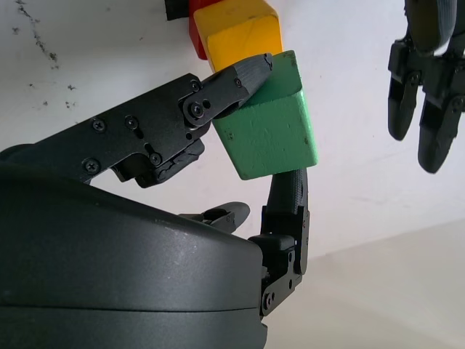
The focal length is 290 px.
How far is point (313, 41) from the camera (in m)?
0.285
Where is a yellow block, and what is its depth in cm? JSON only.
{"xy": [237, 29], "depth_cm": 16.8}
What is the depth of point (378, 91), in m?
0.350
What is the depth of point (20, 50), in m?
0.230
